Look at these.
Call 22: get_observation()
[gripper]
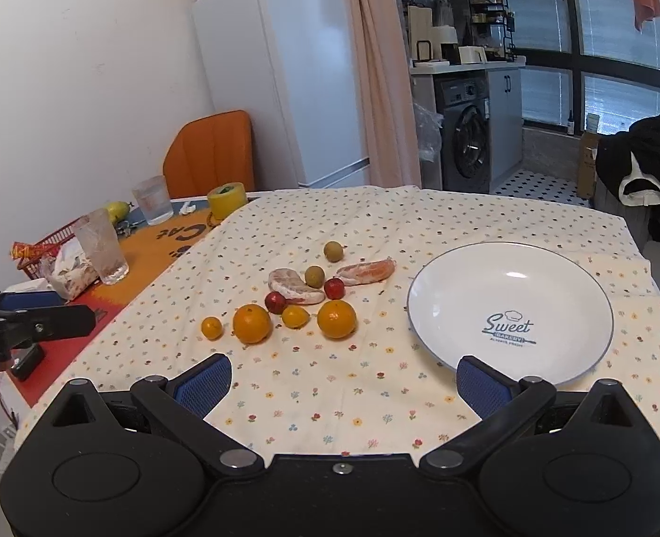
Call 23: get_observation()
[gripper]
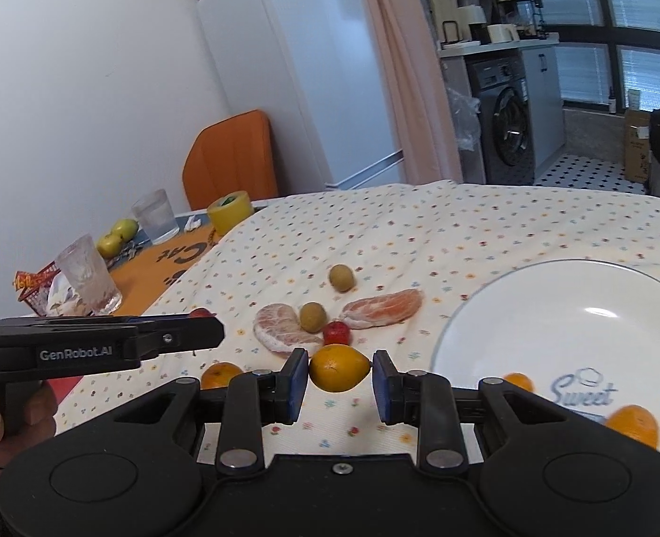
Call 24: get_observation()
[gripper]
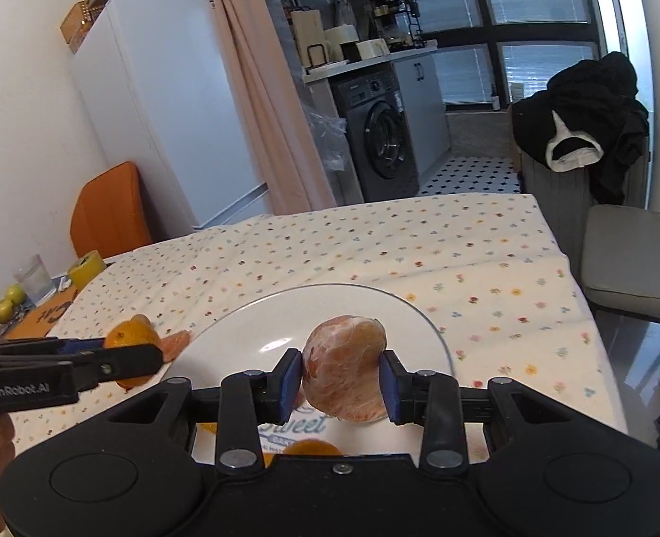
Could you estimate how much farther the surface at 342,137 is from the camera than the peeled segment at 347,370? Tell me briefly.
1328 mm more distance.
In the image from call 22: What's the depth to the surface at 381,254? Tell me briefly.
Somewhere near 462 mm.
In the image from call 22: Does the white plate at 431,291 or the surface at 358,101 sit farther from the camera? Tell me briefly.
The surface at 358,101 is further away.
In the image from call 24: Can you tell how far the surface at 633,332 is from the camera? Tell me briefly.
Roughly 588 mm.
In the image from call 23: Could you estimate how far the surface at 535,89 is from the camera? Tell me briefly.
Maybe 1664 mm.
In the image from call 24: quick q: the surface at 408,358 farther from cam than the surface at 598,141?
No
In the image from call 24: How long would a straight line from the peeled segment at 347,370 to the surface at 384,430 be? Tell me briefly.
My estimate is 85 mm.
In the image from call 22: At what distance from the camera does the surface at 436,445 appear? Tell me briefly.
That's 233 mm.
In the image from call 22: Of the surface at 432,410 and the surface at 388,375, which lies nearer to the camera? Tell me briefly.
The surface at 432,410 is closer.
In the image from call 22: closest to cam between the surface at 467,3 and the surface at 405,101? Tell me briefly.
The surface at 405,101 is nearer.
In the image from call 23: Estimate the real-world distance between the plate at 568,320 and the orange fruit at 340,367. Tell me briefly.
Best guess: 192 mm.
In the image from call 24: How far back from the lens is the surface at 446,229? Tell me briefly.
Approximately 363 mm.
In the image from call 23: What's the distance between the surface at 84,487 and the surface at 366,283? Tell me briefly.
Best guess: 323 mm.
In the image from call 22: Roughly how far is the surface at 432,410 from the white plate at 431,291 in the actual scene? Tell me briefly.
The distance is about 128 mm.
